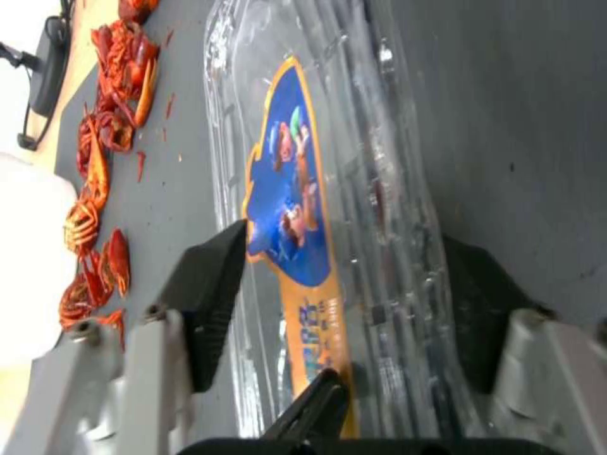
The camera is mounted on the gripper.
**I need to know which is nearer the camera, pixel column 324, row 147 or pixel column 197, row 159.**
pixel column 324, row 147

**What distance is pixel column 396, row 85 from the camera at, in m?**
0.151 m

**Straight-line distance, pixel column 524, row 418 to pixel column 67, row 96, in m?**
0.713 m

